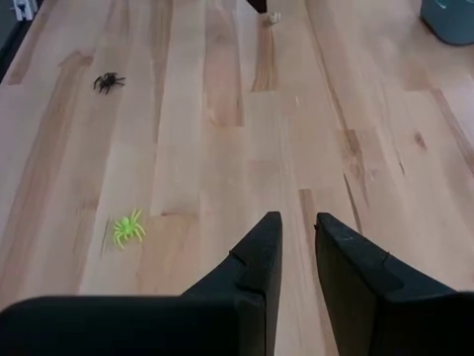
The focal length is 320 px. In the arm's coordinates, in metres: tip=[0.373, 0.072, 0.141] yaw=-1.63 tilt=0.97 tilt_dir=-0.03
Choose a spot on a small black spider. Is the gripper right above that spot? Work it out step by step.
Small black spider: pixel (109, 80)
Where the gripper would land: (298, 320)
Offset right in the image ≈ -0.205 m
Offset up in the image ≈ 0.250 m
Image right, in the arm's axes = (cos(yaw), sin(yaw)) = (cos(-1.63), sin(-1.63)) = (-0.059, -0.998)
Image up, in the arm's axes = (-sin(yaw), cos(yaw)) = (0.998, -0.059)
Move = offset right × image right + offset up × image up = -0.205 × (-0.059, -0.998) + 0.250 × (0.998, -0.059) = (0.262, 0.190) m
Target = tip + move = (0.373, 0.072) + (0.262, 0.190) = (0.635, 0.262) m
Distance to move = √(0.262² + 0.190²) = 0.324 m
Lined up (within 0.02 m)? 0.324 ≥ 0.02, so no
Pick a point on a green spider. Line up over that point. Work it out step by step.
Green spider: pixel (128, 228)
Where the gripper would land: (298, 320)
Offset right in the image ≈ -0.138 m
Offset up in the image ≈ 0.070 m
Image right, in the arm's axes = (cos(yaw), sin(yaw)) = (cos(-1.63), sin(-1.63)) = (-0.059, -0.998)
Image up, in the arm's axes = (-sin(yaw), cos(yaw)) = (0.998, -0.059)
Move = offset right × image right + offset up × image up = -0.138 × (-0.059, -0.998) + 0.070 × (0.998, -0.059) = (0.078, 0.134) m
Target = tip + move = (0.373, 0.072) + (0.078, 0.134) = (0.451, 0.206) m
Distance to move = √(0.078² + 0.134²) = 0.155 m
Lined up to begin with (within 0.02 m)? 0.155 ≥ 0.02, so no
